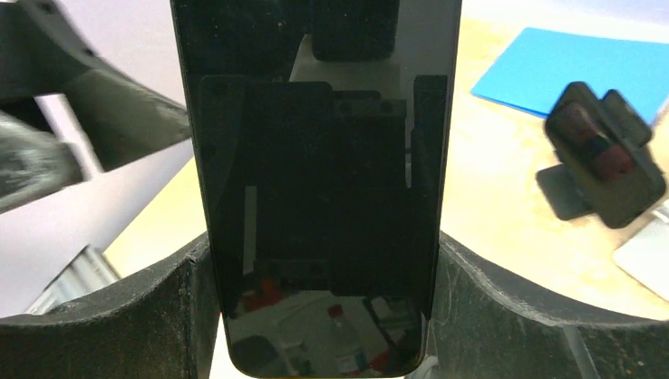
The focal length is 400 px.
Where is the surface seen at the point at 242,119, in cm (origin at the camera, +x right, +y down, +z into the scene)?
(-2.4, -1.8, 10.3)

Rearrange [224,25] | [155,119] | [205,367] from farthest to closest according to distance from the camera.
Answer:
[155,119] > [205,367] > [224,25]

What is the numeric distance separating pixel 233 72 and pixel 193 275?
0.055 meters

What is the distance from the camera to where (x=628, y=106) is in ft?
1.209

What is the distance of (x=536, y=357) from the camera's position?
6.7 cm

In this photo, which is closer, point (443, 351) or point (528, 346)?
point (528, 346)

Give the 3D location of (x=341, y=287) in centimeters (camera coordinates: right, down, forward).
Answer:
(0.2, 3.0, 11.9)

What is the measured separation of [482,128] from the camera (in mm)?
554

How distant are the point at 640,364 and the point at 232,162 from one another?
93 millimetres

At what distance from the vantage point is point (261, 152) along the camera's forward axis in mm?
106

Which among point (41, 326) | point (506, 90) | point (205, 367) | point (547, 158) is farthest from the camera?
point (506, 90)

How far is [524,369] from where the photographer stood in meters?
0.072

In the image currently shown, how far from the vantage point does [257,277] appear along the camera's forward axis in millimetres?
120

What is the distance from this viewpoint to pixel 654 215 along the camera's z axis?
0.417 metres

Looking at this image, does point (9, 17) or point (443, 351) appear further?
point (9, 17)

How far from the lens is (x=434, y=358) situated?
410mm

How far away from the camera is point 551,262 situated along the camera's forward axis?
1.411ft

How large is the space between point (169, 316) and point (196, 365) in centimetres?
2.6

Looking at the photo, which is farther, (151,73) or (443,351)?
(151,73)

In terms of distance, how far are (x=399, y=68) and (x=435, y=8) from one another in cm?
1.5

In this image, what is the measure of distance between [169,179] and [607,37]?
74.7cm

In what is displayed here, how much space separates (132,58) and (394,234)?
2.113 feet

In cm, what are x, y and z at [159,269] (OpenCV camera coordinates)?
(-4.4, 2.0, 9.9)
